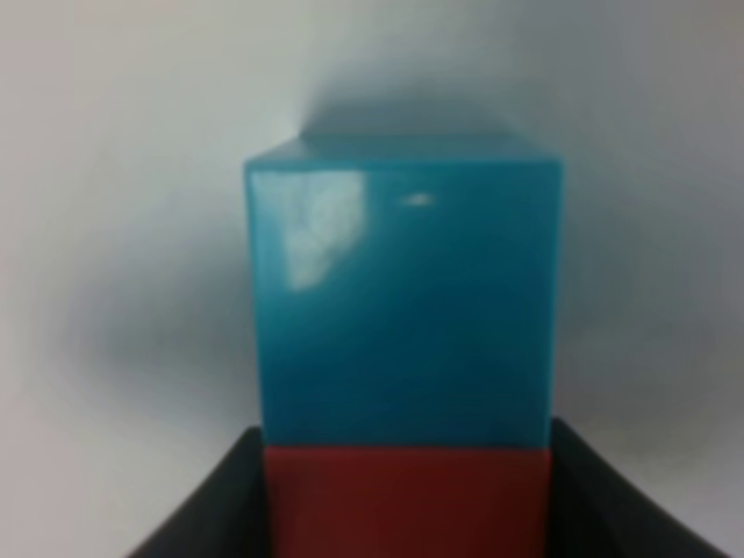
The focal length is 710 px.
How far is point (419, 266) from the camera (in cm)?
10.1
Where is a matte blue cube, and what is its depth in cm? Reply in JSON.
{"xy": [403, 252], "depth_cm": 10.0}
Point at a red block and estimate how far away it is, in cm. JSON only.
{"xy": [370, 502], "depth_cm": 11.1}
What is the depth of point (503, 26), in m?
0.131
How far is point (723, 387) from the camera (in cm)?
14.6
